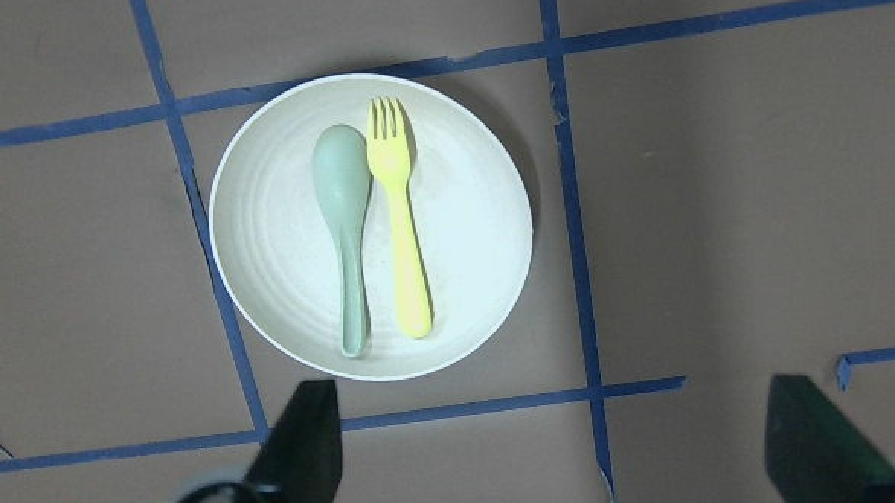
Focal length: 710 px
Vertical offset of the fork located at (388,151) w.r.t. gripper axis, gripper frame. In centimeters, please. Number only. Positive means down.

-2.4

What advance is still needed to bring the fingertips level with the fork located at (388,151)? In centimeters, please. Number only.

28.0

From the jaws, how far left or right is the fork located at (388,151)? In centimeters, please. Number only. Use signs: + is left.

8.6

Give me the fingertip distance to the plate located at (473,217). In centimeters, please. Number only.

30.7

